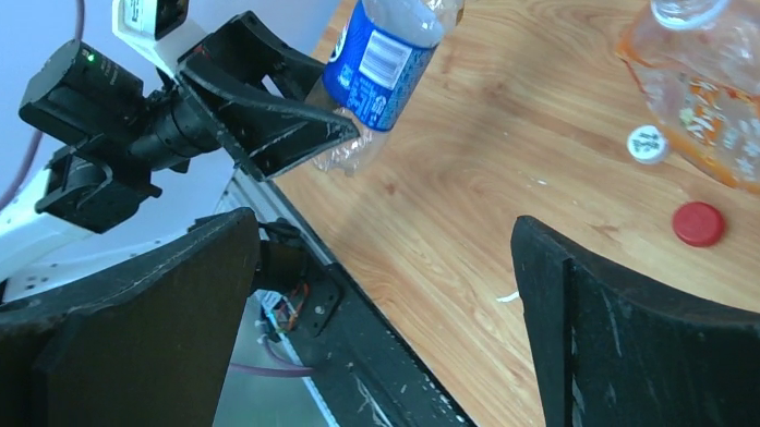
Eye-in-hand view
Side of the white cap near x=649, y=148 the gripper is on (as seen in the image): left
the on-screen vertical direction for getting the white cap near x=649, y=148 to the red cap near x=697, y=217 is down
As viewed by the camera, the red cap near x=697, y=217 sits, relative to the gripper fingers, on the right.
